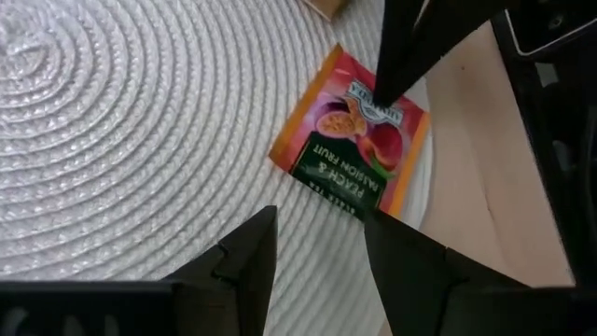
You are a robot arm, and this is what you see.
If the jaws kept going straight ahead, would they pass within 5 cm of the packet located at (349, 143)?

Yes

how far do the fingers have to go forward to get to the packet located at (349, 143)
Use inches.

1.8 in

